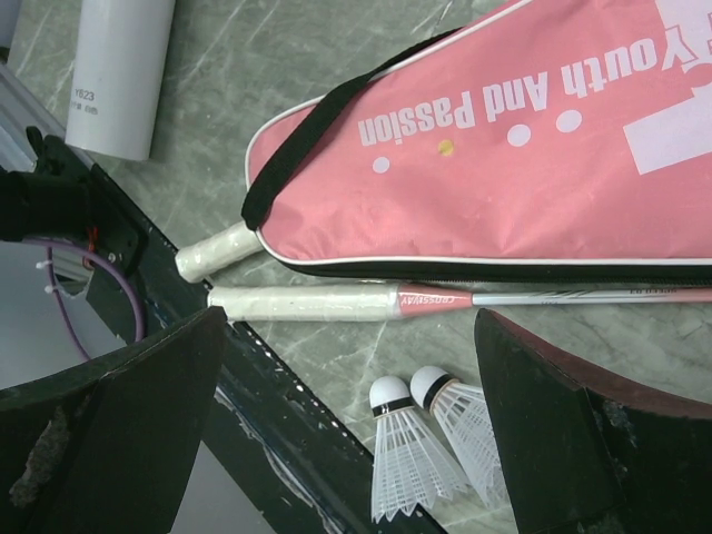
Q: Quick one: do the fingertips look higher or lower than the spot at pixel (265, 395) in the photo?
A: higher
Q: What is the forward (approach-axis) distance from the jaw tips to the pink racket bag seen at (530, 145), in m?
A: 0.109 metres
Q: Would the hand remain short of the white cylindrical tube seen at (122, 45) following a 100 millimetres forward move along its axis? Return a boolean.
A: true
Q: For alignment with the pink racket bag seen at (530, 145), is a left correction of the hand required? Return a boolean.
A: false
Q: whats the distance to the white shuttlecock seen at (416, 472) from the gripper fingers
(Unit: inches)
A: 5.5 inches
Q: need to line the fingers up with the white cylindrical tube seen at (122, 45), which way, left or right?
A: left
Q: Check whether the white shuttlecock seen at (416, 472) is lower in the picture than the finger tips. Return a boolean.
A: true
